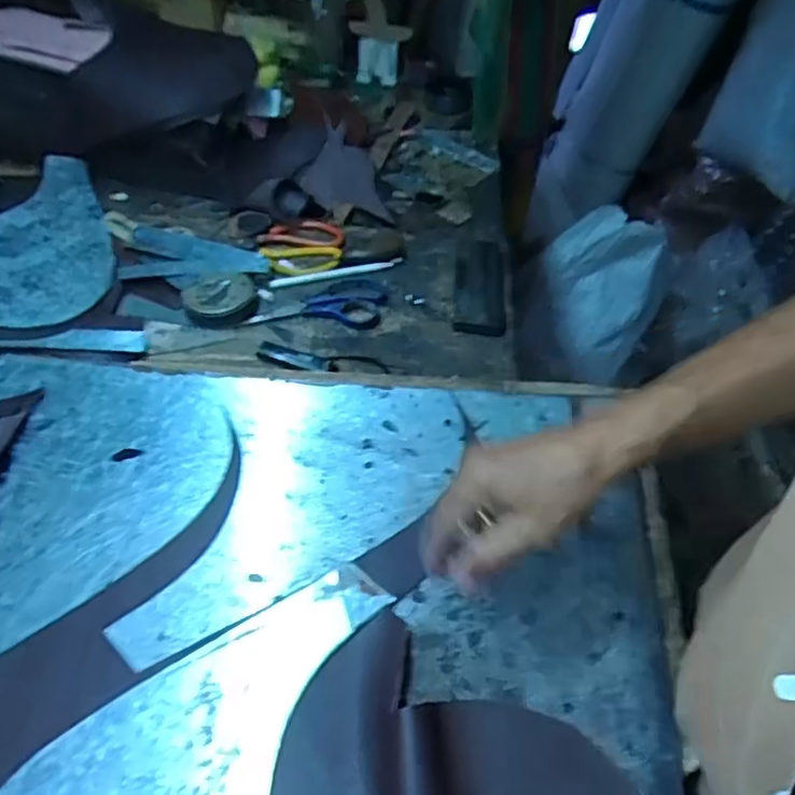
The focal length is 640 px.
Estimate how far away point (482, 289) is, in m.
0.732
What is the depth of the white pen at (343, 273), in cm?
75.3
